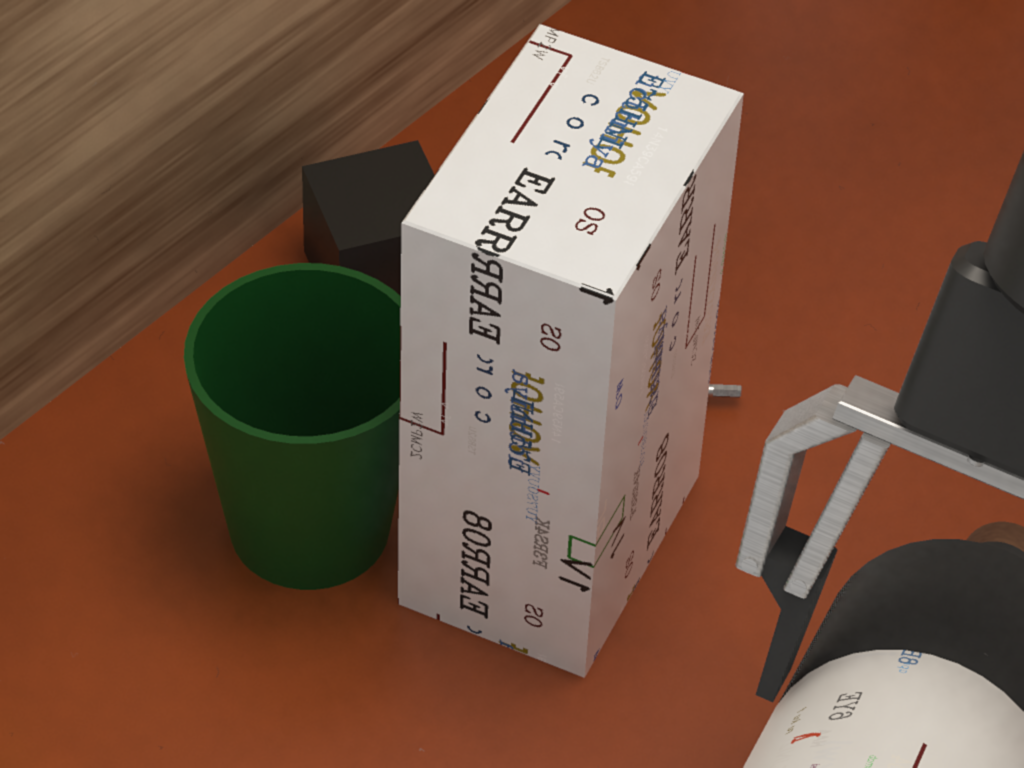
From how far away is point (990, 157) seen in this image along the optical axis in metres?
1.226

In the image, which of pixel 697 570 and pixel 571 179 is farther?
pixel 697 570

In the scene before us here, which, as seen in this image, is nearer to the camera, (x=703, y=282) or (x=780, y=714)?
(x=780, y=714)

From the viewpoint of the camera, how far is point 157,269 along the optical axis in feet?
3.739

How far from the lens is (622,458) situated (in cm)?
99.8

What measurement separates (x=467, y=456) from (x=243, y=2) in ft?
0.634

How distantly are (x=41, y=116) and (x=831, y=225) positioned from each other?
31.6 centimetres

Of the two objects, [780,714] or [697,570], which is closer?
[780,714]

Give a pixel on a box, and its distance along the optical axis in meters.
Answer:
[560,343], 0.945 meters

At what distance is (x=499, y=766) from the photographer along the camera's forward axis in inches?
40.71

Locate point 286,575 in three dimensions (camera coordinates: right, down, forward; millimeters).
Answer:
(-75, 64, 1072)

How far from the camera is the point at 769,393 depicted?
3.751 ft

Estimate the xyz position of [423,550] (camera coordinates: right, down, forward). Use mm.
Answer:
(-29, 54, 1047)

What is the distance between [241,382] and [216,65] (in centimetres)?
11.3

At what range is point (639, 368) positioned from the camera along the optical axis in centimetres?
97.7

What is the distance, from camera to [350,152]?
1203mm

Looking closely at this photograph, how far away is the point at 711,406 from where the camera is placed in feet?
3.734

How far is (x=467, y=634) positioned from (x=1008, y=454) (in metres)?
0.255
